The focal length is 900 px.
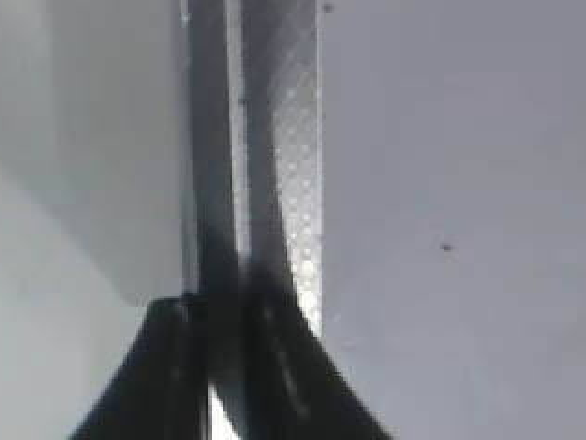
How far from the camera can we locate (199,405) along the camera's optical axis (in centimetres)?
9.8

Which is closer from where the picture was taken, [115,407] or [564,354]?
[115,407]

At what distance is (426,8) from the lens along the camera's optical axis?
12.8 centimetres

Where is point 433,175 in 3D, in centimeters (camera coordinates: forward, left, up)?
(14.2, -2.1, 0.7)

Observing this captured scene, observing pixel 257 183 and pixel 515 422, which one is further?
pixel 515 422

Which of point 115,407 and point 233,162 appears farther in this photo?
point 233,162

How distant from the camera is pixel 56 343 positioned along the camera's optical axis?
0.491ft

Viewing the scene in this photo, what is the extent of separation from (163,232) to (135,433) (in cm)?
6.0

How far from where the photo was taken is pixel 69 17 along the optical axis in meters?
0.125

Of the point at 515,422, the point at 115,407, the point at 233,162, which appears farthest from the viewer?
the point at 515,422

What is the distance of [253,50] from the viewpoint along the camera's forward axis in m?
0.118

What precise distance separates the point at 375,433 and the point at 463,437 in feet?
0.281

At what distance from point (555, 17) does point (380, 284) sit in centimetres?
4.9

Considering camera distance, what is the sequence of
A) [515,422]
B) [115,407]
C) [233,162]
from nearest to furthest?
[115,407] → [233,162] → [515,422]

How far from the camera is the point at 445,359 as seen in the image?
6.30 inches

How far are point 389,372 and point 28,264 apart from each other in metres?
0.063

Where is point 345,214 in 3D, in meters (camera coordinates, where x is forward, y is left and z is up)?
(0.142, -0.008, 0.001)

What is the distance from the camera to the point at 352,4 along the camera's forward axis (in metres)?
0.125

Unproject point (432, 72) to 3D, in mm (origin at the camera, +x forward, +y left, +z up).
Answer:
(133, -20, 22)

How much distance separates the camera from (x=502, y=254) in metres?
0.152

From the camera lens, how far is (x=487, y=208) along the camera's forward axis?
0.147m

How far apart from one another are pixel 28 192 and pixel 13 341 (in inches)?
1.07

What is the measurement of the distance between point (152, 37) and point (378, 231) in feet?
0.154
